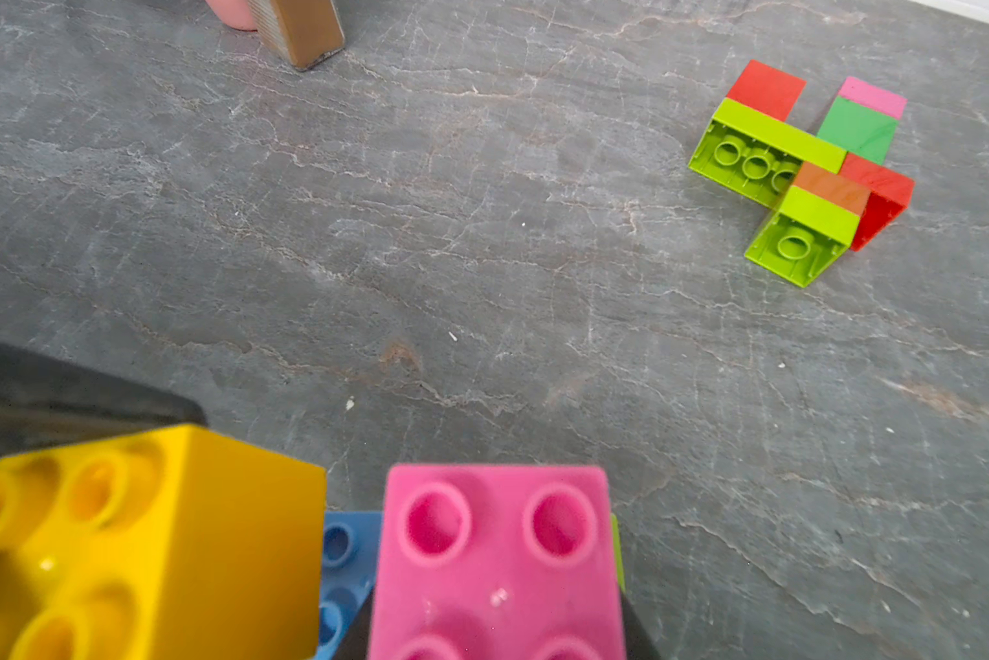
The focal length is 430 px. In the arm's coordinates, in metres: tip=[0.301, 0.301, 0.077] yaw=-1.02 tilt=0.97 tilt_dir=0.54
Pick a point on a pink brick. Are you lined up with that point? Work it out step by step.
Pink brick: at (494, 587)
Where the gripper would land if it went straight down: (494, 575)
Gap right in the picture ≈ -0.001 m
Gap up in the picture ≈ -0.002 m
Picture right, in the arm's axes = (cos(yaw), sin(yaw)) = (cos(-1.02), sin(-1.02)) = (0.523, -0.852)
Picture up, in the arm's axes = (-sin(yaw), cos(yaw)) = (0.852, 0.523)
Move = gap right × picture right + gap up × picture up = -0.001 × (0.523, -0.852) + (-0.002) × (0.852, 0.523) = (-0.002, 0.000) m
Goal = tip + move = (0.301, 0.301) + (-0.002, 0.000) = (0.299, 0.301) m
Distance to move = √((-0.002)² + 0.000²) = 0.002 m
Lined up (within 0.02 m)? 0.002 < 0.02, so yes
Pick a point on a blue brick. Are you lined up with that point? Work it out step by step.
Blue brick: at (344, 566)
Where the gripper would land if it went straight down: (494, 575)
Gap right in the picture ≈ -0.036 m
Gap up in the picture ≈ 0.002 m
Picture right, in the arm's axes = (cos(yaw), sin(yaw)) = (cos(-1.02), sin(-1.02)) = (0.523, -0.852)
Picture up, in the arm's axes = (-sin(yaw), cos(yaw)) = (0.852, 0.523)
Move = gap right × picture right + gap up × picture up = -0.036 × (0.523, -0.852) + 0.002 × (0.852, 0.523) = (-0.017, 0.032) m
Goal = tip + move = (0.301, 0.301) + (-0.017, 0.032) = (0.284, 0.333) m
Distance to move = √((-0.017)² + 0.032²) = 0.036 m
Lined up (within 0.02 m)? 0.036 ≥ 0.02, so no
